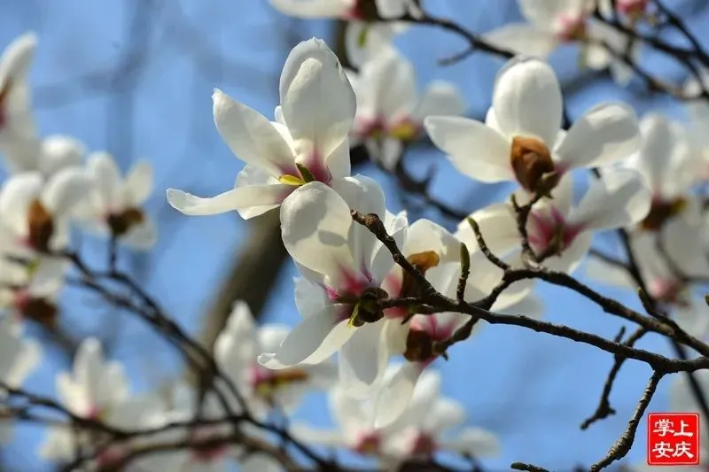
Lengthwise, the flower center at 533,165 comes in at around 0.05 m.
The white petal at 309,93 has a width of 0.04 m.
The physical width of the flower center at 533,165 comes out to 0.03 m.
